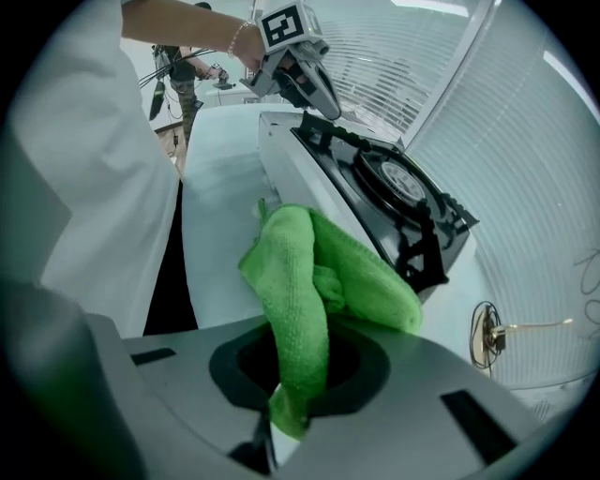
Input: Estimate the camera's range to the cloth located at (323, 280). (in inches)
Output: approx. 3 in
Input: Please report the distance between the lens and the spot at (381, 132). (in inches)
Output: approx. 10 in
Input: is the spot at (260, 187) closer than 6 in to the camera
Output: no
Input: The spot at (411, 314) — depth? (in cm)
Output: approx. 6 cm
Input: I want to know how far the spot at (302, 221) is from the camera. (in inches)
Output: approx. 4 in
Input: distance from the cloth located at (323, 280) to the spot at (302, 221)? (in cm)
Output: approx. 4 cm
